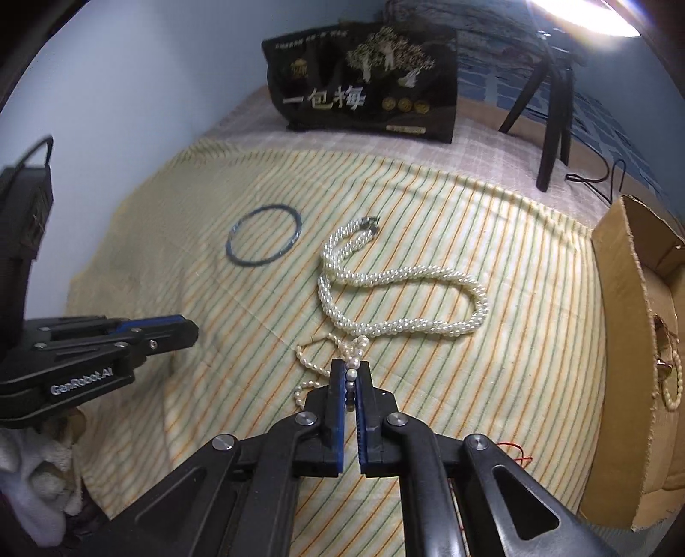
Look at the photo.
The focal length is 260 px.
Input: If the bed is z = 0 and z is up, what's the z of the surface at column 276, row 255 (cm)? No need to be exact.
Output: Its height is 0 centimeters.
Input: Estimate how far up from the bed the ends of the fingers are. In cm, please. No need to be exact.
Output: The tips are 3 centimeters up.
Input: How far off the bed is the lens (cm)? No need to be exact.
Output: The camera is at 16 centimeters.
